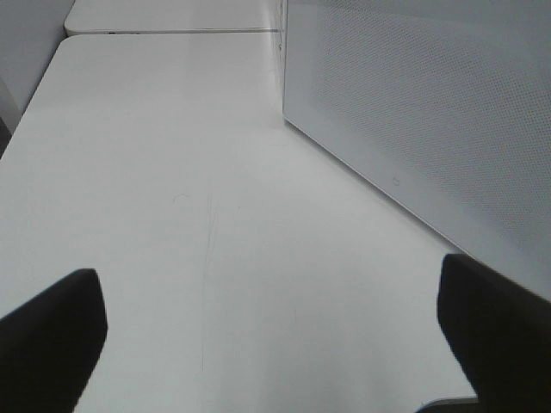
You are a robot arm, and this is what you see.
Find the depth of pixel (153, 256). 41.9 centimetres
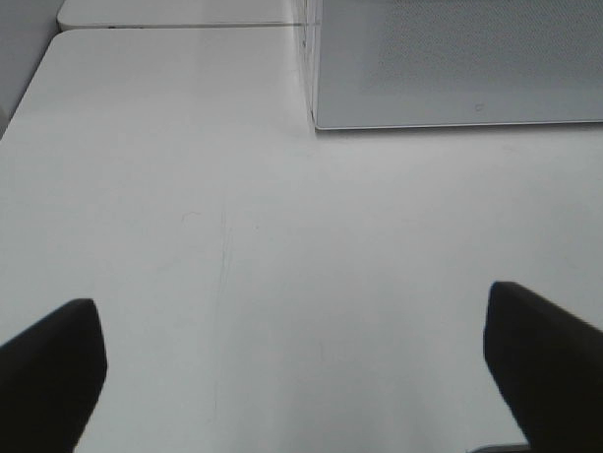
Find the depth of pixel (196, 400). 36.7 centimetres
